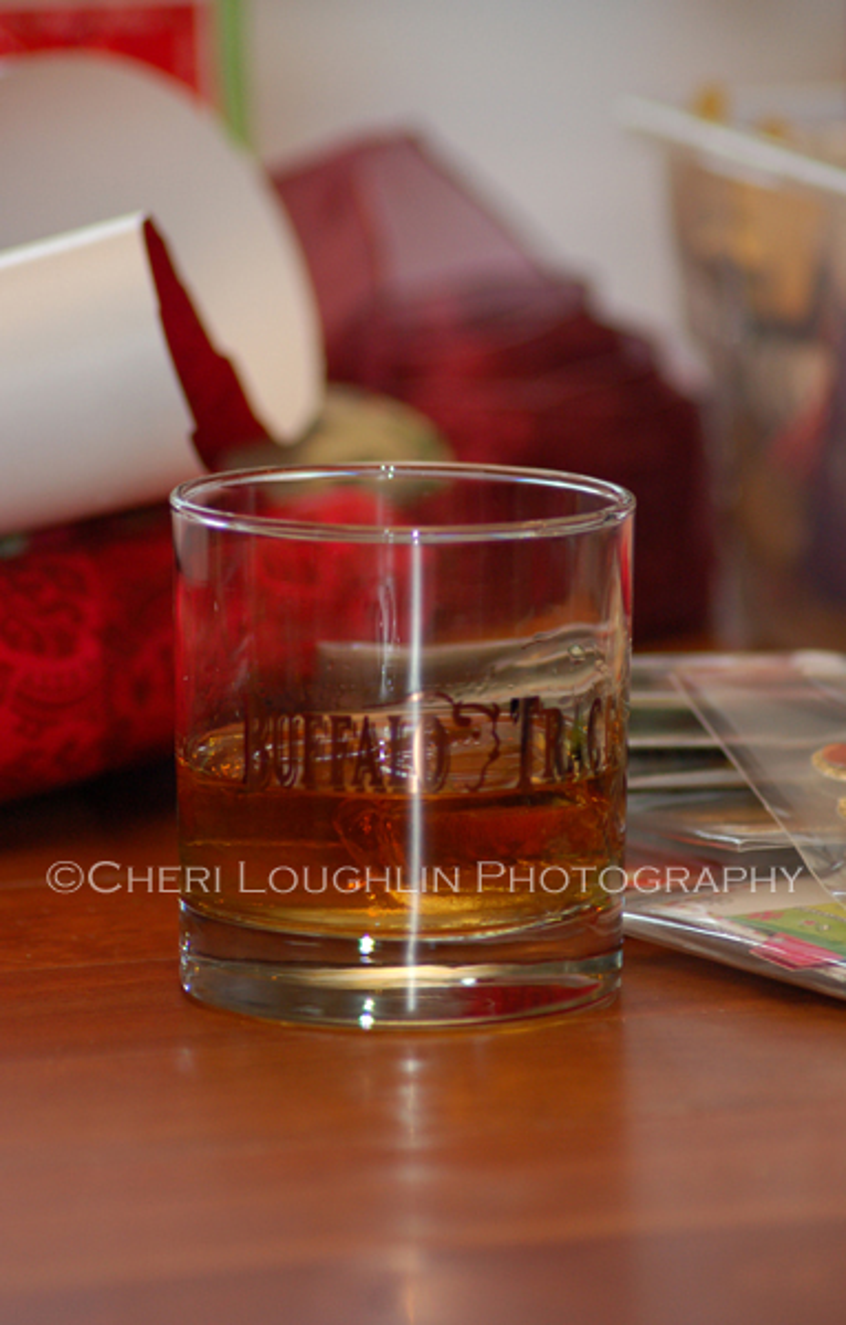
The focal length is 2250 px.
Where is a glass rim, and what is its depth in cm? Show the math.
Location: (400, 535)
Edges: (171, 500), (635, 504)
Size in pixels = sqrt((635 - 171)^2 + (504 - 500)^2) = 464 px
Actual size ≈ 8.4 cm
Distance = focal length * actual size / size in pixels = 2250 * 8.4 / 464 = 40.7 cm
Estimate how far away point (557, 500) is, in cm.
43.1
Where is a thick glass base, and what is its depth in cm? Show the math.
Location: (389, 974)
Edges: (182, 970), (619, 979)
Size in pixels = sqrt((619 - 182)^2 + (979 - 970)^2) = 437 px
Actual size ≈ 7.7 cm
Distance = focal length * actual size / size in pixels = 2250 * 7.7 / 437 = 39.6 cm
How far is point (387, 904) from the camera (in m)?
0.39
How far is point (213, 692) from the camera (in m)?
0.41
